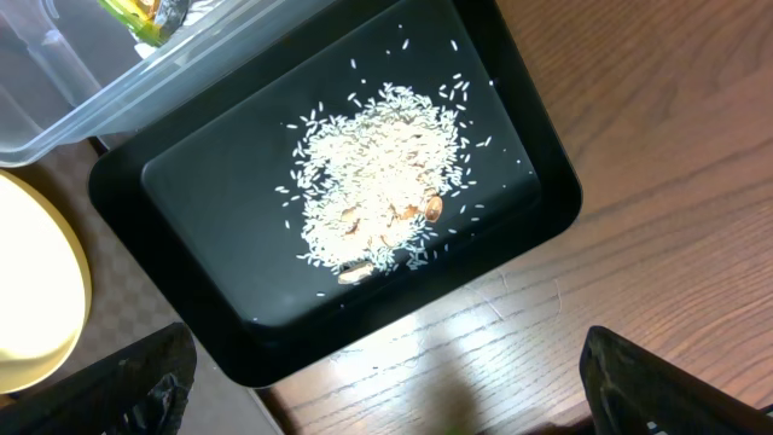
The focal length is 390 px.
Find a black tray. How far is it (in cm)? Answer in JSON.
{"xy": [186, 199], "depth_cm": 28.1}
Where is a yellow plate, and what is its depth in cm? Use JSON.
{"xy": [44, 266], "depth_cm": 29.3}
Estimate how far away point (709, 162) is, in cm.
27.8
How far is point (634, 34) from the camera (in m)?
0.257
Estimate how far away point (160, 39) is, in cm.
22.2
